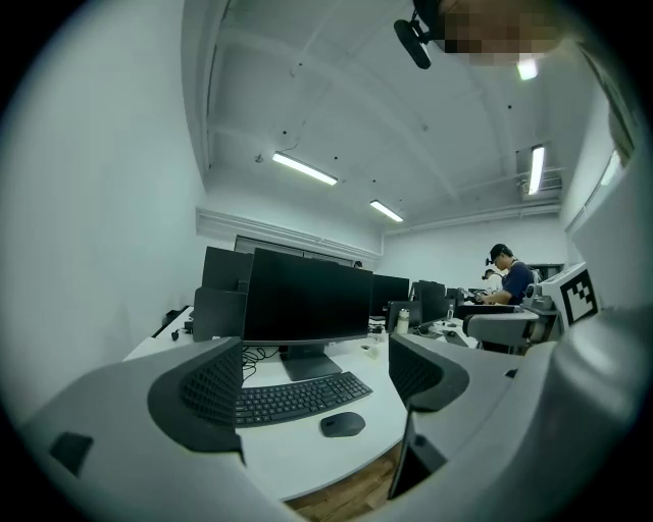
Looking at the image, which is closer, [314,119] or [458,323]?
[458,323]

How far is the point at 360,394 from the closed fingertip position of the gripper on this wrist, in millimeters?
473

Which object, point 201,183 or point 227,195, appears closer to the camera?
point 201,183

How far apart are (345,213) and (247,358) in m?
4.394

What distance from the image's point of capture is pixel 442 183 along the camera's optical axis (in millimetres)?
2640

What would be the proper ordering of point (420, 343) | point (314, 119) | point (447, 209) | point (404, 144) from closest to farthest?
point (420, 343) < point (314, 119) < point (404, 144) < point (447, 209)

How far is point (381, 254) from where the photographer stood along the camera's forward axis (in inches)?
192.64

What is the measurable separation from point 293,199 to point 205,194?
6.669ft

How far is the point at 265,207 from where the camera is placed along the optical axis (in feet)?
10.979

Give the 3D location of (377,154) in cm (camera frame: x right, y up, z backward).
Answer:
(97.3, 202.7, -248.6)

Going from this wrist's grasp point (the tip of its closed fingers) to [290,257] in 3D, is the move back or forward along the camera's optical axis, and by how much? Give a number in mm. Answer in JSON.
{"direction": "forward", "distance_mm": 427}

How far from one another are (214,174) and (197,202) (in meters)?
0.981

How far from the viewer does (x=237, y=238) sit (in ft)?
10.978

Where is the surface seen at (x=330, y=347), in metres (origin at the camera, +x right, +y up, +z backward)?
(0.025, -0.471, -0.780)

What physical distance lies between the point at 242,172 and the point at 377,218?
4.114 meters

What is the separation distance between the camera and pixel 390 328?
109.7cm

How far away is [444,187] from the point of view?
113.60 inches

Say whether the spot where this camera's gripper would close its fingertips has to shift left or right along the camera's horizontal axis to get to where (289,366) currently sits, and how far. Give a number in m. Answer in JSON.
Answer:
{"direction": "left", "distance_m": 0.147}

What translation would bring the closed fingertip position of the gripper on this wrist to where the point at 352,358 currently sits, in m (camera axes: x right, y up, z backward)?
(0.124, -0.419, -0.561)

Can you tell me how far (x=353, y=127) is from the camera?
2.014m

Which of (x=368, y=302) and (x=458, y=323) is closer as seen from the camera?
(x=368, y=302)

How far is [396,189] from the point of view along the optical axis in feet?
11.017

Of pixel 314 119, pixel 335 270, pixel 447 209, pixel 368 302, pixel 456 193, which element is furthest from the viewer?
pixel 447 209

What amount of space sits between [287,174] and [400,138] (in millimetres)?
2462

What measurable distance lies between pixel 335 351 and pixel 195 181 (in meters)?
3.071

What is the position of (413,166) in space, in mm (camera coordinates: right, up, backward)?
(1784, 1923, -2576)

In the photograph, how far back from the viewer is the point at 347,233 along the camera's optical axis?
443.0 centimetres
